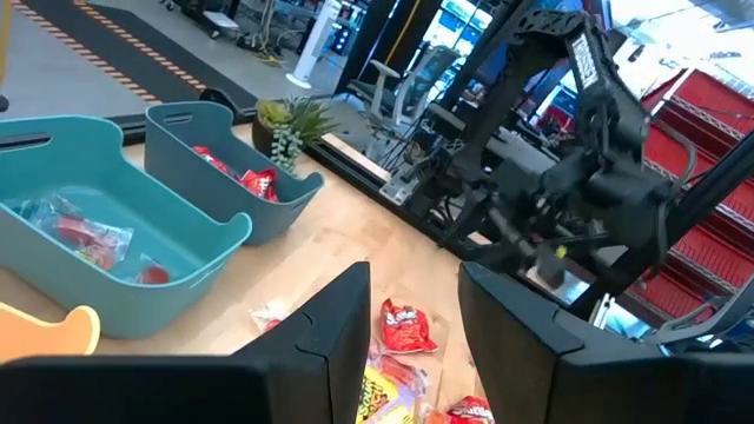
Would a person carrying the red packet at (407, 339) over to the teal bin at (64, 159) have to move it toward the right or the left side of the photo?

left

Toward the teal bin at (64, 159) in the image: is the red packet at (407, 339) moved up or down?

up

If we drive the gripper forward 11 centimeters, do the fingertips go past the point where they'd be even with the teal bin at (64, 159)? Write 1 for yes and 0 for no.

0

